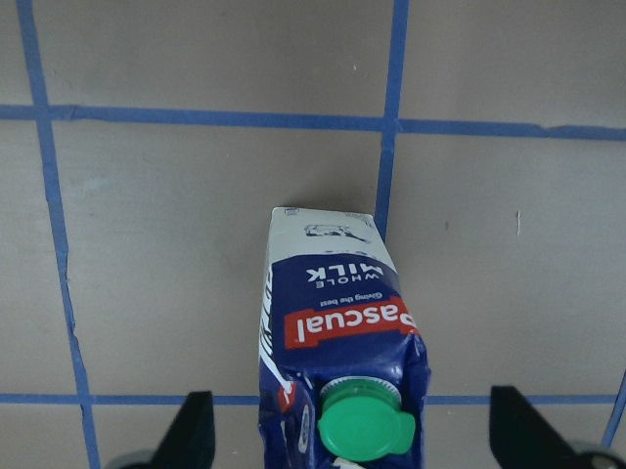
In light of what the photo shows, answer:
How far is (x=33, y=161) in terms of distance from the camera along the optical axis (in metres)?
0.314

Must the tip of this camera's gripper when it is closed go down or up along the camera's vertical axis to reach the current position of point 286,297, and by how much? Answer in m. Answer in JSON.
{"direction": "up", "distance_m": 0.031}

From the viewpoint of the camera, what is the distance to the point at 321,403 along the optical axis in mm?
168

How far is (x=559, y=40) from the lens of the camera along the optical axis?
304 mm

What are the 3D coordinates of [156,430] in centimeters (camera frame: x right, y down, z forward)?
(-14.4, 17.7, 40.0)

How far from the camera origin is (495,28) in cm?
30.0

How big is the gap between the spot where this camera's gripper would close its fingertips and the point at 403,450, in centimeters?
3.1

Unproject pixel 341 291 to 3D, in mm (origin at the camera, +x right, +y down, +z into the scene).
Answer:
(10, 26, 196)

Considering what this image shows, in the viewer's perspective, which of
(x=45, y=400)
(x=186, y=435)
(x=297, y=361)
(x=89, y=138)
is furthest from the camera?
(x=45, y=400)

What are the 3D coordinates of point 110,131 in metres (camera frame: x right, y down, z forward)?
(-0.143, -0.069, 0.310)

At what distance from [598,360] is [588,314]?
0.051m

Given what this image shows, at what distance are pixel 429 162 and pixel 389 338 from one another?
0.189 metres

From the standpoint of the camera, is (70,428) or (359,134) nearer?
(359,134)

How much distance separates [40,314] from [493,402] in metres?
0.348

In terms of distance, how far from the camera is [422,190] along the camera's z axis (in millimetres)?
336

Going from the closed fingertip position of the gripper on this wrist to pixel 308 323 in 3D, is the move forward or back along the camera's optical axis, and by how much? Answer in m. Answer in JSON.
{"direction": "forward", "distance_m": 0.023}

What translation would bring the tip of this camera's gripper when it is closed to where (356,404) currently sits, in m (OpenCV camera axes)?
(0.003, 0.002, 0.003)

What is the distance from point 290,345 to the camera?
0.575 feet

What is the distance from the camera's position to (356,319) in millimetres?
180

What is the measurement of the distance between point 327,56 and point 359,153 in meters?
0.070

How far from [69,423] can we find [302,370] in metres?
0.332

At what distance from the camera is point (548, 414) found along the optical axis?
1.369 feet

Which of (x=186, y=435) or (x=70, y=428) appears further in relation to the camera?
(x=70, y=428)

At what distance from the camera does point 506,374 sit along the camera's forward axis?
0.398 meters

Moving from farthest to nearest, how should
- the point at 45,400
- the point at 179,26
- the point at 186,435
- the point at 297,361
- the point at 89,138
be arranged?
the point at 45,400 > the point at 89,138 > the point at 179,26 > the point at 297,361 > the point at 186,435

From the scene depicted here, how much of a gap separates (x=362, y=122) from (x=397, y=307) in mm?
171

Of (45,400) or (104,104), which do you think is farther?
(45,400)
